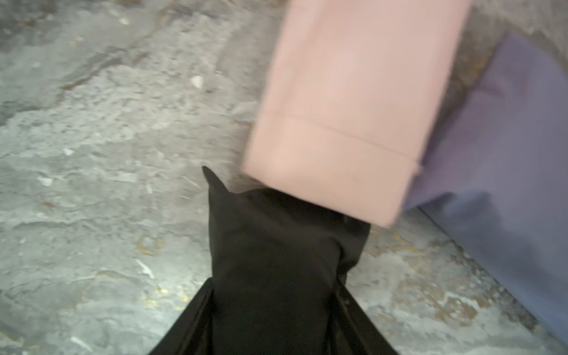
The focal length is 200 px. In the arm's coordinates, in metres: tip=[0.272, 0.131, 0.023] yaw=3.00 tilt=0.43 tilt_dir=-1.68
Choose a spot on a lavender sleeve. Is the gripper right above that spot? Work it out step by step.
Lavender sleeve: at (507, 153)
Going straight down, the gripper lands at: (275, 270)
Offset right in the image: about 0.086 m
Offset up in the image: about 0.059 m
Image right, in the arm's axes = (cos(yaw), sin(yaw)) = (cos(3.00), sin(3.00)) = (-0.990, 0.141)
Image up, in the arm's axes = (-sin(yaw), cos(yaw)) = (-0.141, -0.990)
Move = offset right * image right + offset up * image up = 0.086 * (-0.990, 0.141) + 0.059 * (-0.141, -0.990) = (-0.093, -0.046) m
Target = tip + move = (0.272, 0.131) + (-0.093, -0.046) = (0.179, 0.085) m
Distance to move = sqrt((-0.093)^2 + (-0.046)^2) = 0.104 m
Lined up (within 0.02 m)? 0.104 >= 0.02, so no
